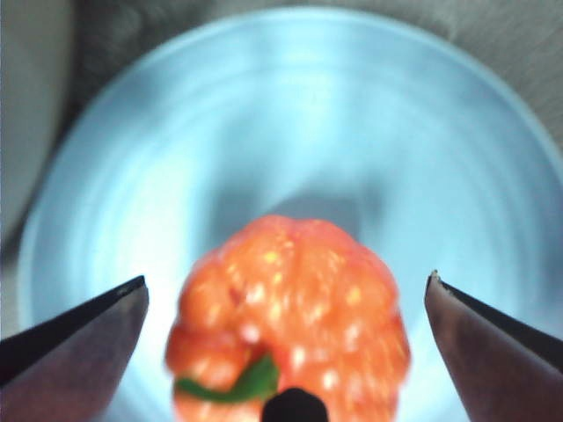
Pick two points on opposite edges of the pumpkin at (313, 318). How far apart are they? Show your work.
Physical span ≈ 6.5 cm
Edge pixels: (178, 318), (401, 318)
Span in pixels = 401 - 178 = 223 px
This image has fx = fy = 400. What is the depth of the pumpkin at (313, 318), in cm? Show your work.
Depth = focal length · physical span / span in pixels = 400 · 6.5 / 223 = 11.7 cm
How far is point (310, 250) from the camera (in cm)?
11.3
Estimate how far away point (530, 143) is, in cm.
14.1
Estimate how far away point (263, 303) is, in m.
0.111
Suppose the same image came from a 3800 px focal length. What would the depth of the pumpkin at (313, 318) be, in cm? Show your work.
Depth = focal length · physical span / span in pixels = 3800 · 6.5 / 223 = 110.8 cm
